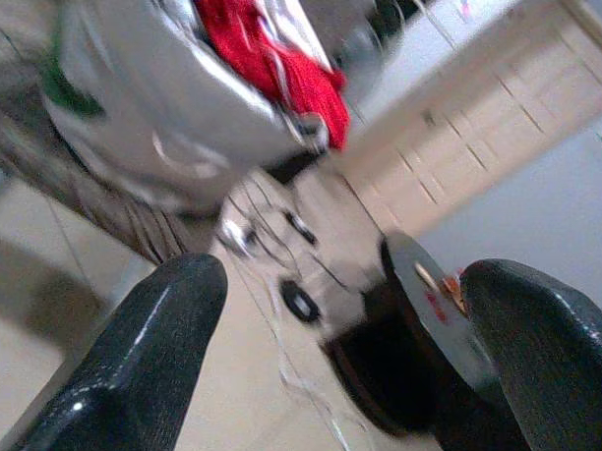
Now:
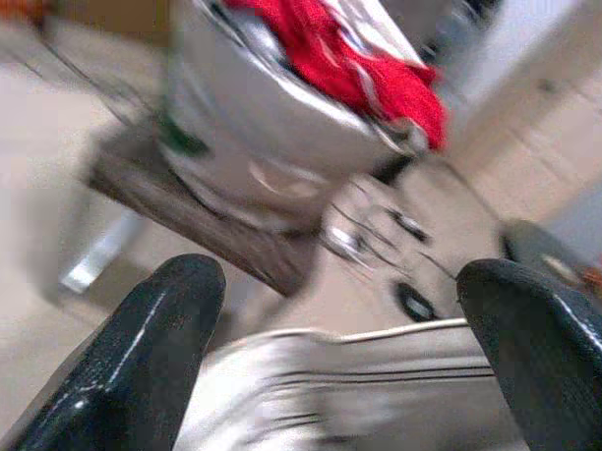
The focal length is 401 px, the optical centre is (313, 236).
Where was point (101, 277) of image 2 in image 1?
out of view
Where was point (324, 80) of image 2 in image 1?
[239, 60]
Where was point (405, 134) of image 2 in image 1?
[311, 129]
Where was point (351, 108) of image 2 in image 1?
[263, 94]
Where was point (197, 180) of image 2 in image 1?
[84, 143]
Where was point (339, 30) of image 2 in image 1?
[258, 17]
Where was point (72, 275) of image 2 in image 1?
out of view
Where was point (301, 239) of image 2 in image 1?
[197, 223]
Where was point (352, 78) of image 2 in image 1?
[266, 64]
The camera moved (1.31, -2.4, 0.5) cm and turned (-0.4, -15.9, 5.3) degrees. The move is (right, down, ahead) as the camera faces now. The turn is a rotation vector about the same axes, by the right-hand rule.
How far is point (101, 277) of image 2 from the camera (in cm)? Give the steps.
Same point in image 1: out of view, so can't triangulate
Estimated depth ≈ 89.2 cm
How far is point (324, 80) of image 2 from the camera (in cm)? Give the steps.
Same point in image 1: (239, 60)
Lens distortion: small
Without the rotation = (239, 60) rotated by (0.4, 15.9, -5.3) degrees = (335, 62)
Shift in y = 62 − 80 = -18 px
Pixels from centre = 62 − 236 = -174 px
Depth = (focal length × move down − pixels from centre × move ahead) ÷ shift = (401 × (-2.4) − (-174) × 0.5) ÷ (-18) = (-962.4 − (-87)) ÷ (-18) = -875.4 ÷ (-18) = 48.6 cm
